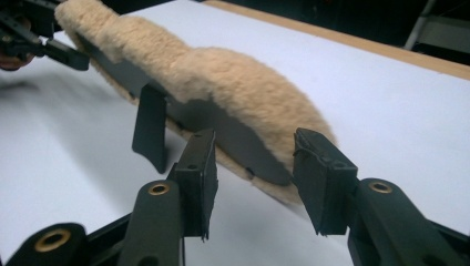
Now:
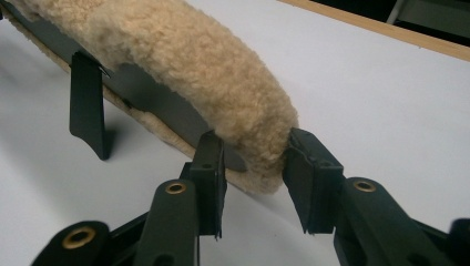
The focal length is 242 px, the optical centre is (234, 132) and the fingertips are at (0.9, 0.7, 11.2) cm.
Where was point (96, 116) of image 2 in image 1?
[159, 137]
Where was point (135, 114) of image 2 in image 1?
[186, 135]
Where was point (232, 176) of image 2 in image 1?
[275, 190]
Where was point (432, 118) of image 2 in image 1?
[455, 139]
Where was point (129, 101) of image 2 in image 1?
[181, 123]
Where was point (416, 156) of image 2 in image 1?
[441, 174]
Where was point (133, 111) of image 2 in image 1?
[184, 132]
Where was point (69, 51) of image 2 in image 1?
[139, 84]
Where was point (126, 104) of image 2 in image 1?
[178, 126]
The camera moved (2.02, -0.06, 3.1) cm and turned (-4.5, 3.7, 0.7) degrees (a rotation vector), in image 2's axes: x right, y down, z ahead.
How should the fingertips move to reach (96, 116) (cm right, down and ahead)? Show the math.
Same point in image 1: (159, 137)
Lens distortion: small
Corrected for the turn = (159, 137) rotated by (4.5, -3.7, -0.7) degrees = (141, 119)
Disparity in x = 141 - 96 = 45 px
Pixels from centre = 141 - 234 = -93 px
Depth = (focal length * move right - pixels from centre * move ahead) / disparity = (242 * 2.02 - (-93) * 3.1) / 45 = (488.84 - (-288.3)) / 45 = 777.14 / 45 = 17.3 cm
Right of the camera = (x - centre x) * depth / focal length = (96 - 234) * 17.3 / 242 = -9.9 cm
Down from the camera = (y - centre y) * depth / focal length = (116 - 132) * 17.3 / 242 = -1.1 cm
From the fingertips = (right, down, depth) - fingertips = (-9.9, -1.1, 17.3) - (0.9, 0.7, 11.2) = (-10.8, -1.8, 6.1) cm
Between the fingers? no
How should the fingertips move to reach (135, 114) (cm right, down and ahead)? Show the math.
Same point in image 1: (186, 135)
Lens distortion: small
Corrected for the turn = (186, 135) rotated by (4.5, -3.7, -0.7) degrees = (169, 117)
Disparity in x = 169 - 135 = 34 px
Pixels from centre = 169 - 234 = -65 px
Depth = (focal length * move right - pixels from centre * move ahead) / disparity = (242 * 2.02 - (-65) * 3.1) / 34 = (488.84 - (-201.5)) / 34 = 690.34 / 34 = 20.3 cm
Right of the camera = (x - centre x) * depth / focal length = (135 - 234) * 20.3 / 242 = -8.3 cm
Down from the camera = (y - centre y) * depth / focal length = (114 - 132) * 20.3 / 242 = -1.5 cm
From the fingertips = (right, down, depth) - fingertips = (-8.3, -1.5, 20.3) - (0.9, 0.7, 11.2) = (-9.2, -2.2, 9.1) cm
Between the fingers? no
